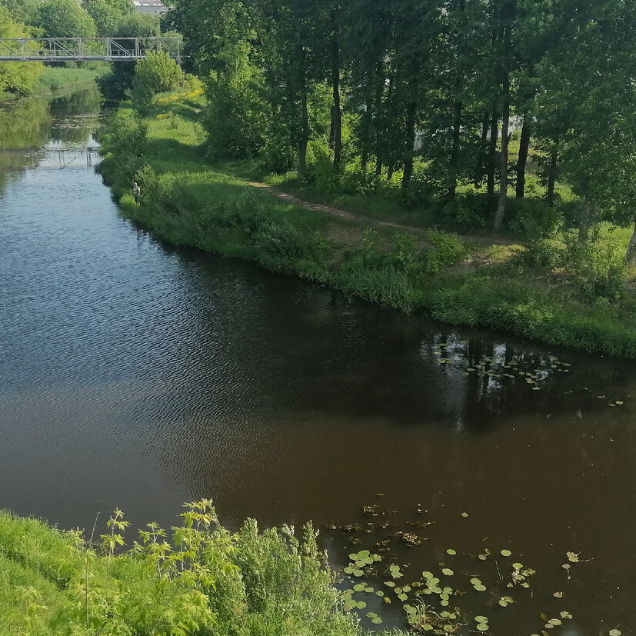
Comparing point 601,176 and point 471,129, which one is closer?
point 601,176

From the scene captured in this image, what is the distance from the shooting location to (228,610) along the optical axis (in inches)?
373

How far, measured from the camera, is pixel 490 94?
79.5 feet

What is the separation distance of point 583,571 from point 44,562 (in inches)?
348

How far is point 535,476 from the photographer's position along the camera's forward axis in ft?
51.1

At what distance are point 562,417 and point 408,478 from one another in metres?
4.97

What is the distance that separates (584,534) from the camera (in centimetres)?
1376

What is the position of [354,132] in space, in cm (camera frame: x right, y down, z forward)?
(156, -794, 3190)

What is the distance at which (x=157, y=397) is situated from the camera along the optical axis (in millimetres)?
17952

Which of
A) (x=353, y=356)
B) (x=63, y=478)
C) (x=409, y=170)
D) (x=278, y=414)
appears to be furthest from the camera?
(x=409, y=170)

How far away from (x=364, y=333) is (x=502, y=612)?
1191cm

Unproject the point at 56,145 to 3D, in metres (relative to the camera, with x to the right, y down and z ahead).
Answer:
(-19.45, -12.83, 53.87)

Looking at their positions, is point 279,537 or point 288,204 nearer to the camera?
point 279,537

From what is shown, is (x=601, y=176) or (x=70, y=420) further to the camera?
(x=601, y=176)

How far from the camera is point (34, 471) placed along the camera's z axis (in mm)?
14637

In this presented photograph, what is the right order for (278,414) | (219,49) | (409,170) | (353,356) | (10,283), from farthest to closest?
(219,49) > (409,170) > (10,283) > (353,356) > (278,414)

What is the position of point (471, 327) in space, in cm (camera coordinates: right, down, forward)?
(472, 28, 2331)

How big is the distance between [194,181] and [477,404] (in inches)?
811

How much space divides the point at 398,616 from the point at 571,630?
258 centimetres

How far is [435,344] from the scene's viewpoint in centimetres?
2241

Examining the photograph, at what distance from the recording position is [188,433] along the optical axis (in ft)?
53.9

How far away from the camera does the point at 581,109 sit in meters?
21.4

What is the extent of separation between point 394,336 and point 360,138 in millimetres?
11847
